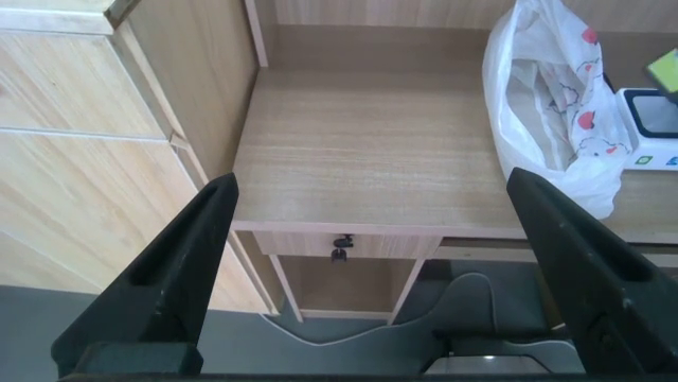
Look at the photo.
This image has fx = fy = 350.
[request] Please determine how far apart the spot at (x=104, y=224) and the spot at (x=302, y=139) are. Answer in centimetres. Tell me briefly.
[reply] About 37.4 cm.
[request] Estimate the distance between the camera and the spot at (x=553, y=329). Answer in centimetres. Answer in a sentence.
[reply] It's about 104.7 cm away.
[request] Say whether the spot at (x=546, y=83) sits closer to the lens than the spot at (x=417, y=212) does. True or false?
[reply] False
[request] For the log: distance between the spot at (x=553, y=329) and the spot at (x=396, y=106), in centimetres? Answer in a sentence.
[reply] The distance is about 89.4 cm.
[request] Is the spot at (x=104, y=224) more in the foreground than the spot at (x=429, y=295)? True or false?
[reply] True
[request] what depth is the spot at (x=396, y=106) at
Answer in centimetres. Tell me briefly.
[reply] Depth: 58.8 cm.
